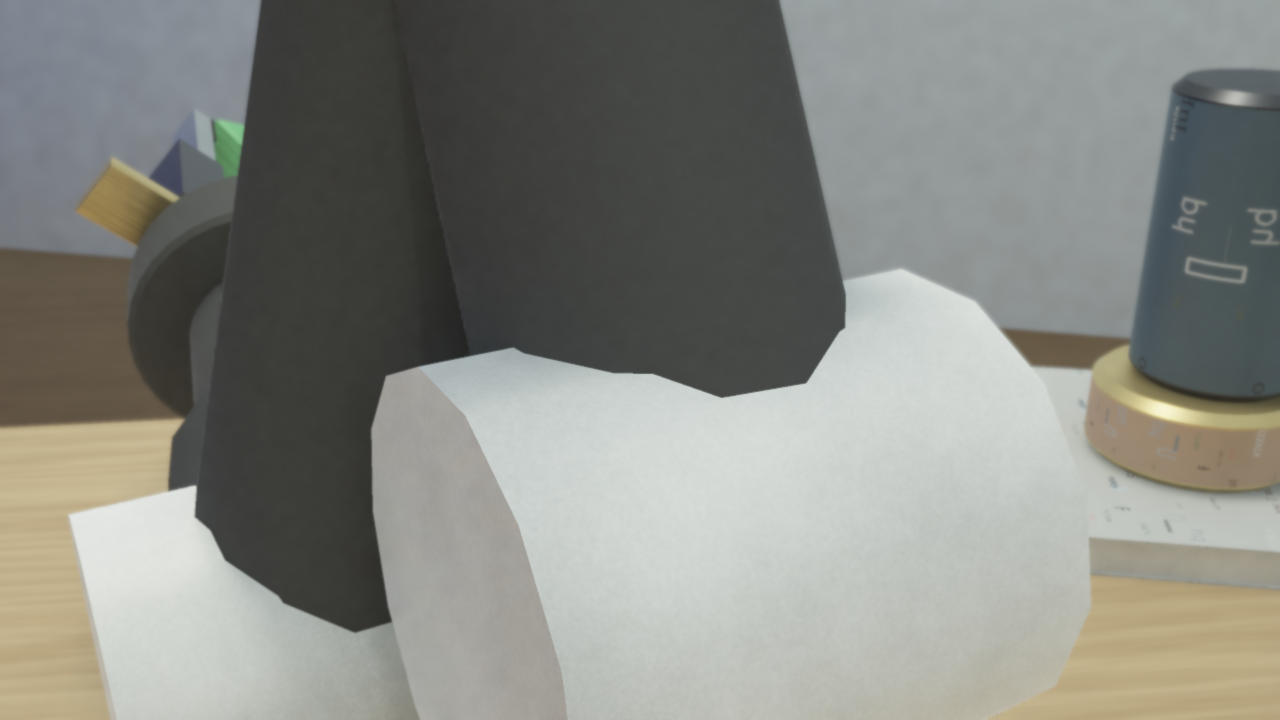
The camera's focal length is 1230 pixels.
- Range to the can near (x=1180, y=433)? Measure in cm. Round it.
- 49 cm
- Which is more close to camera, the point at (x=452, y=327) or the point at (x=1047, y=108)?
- the point at (x=452, y=327)
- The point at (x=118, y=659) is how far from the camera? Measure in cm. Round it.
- 22 cm
